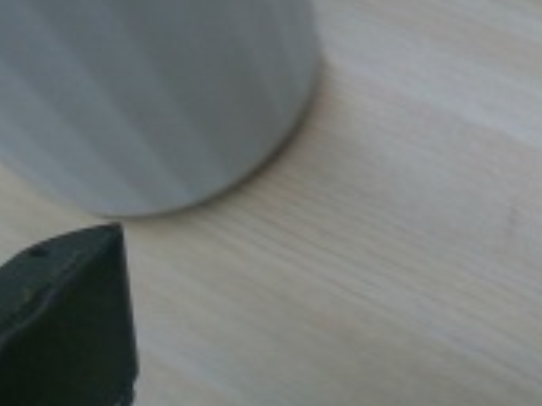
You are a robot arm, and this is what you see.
what depth is the spot at (435, 144) at
(a) 160 millimetres (b) 326 millimetres (c) 112 millimetres (d) 228 millimetres
a
Estimate depth: the spot at (96, 179).
(a) 237 millimetres (b) 149 millimetres
b
From where this photo was taken, how far away is the spot at (242, 264)?
(a) 160 millimetres (b) 114 millimetres
a
For the log: distance between the spot at (435, 144) and the spot at (362, 290)?
(a) 19 millimetres (b) 9 millimetres (c) 4 millimetres (d) 39 millimetres
d
Would the spot at (445, 182) be more than 380 millimetres from the camera in this shot?
(a) No (b) Yes
a
Which has more distance from the camera: the spot at (77, 7) or the spot at (362, 290)?
(a) the spot at (77, 7) (b) the spot at (362, 290)
b
How far does the camera sit from the spot at (125, 353)?
(a) 87 millimetres (b) 43 millimetres
a
